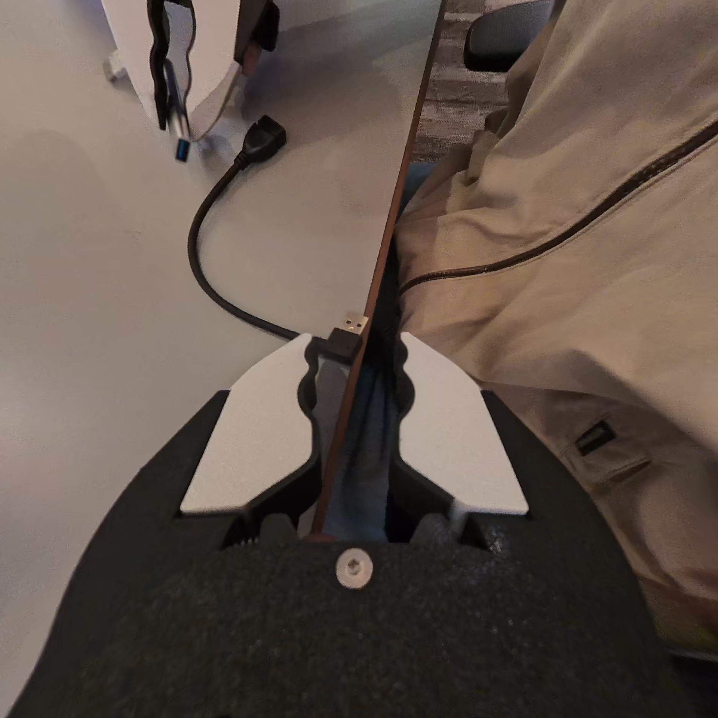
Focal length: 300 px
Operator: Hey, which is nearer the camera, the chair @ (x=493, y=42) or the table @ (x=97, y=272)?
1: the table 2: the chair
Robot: 1: the table
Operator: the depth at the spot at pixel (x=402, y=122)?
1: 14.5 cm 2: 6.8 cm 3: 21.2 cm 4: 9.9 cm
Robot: 3: 21.2 cm
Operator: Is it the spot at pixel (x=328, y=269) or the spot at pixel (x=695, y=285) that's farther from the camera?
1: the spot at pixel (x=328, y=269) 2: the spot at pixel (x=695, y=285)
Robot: 1: the spot at pixel (x=328, y=269)
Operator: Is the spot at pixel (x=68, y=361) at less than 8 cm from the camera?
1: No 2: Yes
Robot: 1: No
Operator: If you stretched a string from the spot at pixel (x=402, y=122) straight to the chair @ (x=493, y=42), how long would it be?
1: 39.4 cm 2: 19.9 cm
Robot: 2: 19.9 cm
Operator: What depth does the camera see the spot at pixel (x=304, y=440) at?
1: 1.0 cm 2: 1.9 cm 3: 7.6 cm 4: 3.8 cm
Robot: 3: 7.6 cm
